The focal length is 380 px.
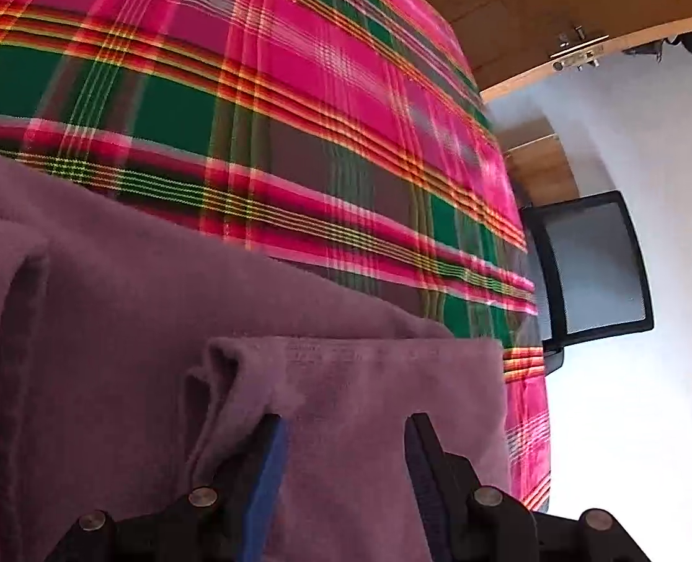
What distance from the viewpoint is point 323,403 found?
130 mm

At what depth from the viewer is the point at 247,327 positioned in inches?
4.86

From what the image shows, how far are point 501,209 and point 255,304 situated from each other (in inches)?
13.53

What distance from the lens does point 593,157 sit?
3.441 ft

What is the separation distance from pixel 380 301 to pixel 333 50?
0.193 m

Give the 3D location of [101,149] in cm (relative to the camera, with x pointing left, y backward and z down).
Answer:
(9.0, -11.4, -5.1)

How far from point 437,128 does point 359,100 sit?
11.2cm

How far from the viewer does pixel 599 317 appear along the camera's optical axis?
0.930m

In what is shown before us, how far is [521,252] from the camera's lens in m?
0.408

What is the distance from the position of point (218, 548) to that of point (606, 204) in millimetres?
1245

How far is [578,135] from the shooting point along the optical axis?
1.091 meters

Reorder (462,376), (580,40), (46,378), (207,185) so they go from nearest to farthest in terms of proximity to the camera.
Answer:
(46,378) → (207,185) → (462,376) → (580,40)

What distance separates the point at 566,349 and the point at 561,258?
28.7cm

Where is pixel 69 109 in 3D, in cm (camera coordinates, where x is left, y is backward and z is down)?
(10.4, -10.6, -6.9)

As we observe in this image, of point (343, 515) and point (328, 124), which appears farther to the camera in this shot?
point (328, 124)

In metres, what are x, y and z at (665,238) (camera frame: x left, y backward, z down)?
(-0.975, -0.858, -0.165)

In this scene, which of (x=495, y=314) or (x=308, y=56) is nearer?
(x=308, y=56)

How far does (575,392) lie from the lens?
0.995 m

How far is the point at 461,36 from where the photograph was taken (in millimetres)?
1106

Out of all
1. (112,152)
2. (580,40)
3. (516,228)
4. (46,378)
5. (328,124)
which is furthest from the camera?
(580,40)

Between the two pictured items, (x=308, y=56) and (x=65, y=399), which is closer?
(x=65, y=399)

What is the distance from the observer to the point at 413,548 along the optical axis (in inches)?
5.72

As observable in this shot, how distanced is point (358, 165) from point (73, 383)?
18.5cm
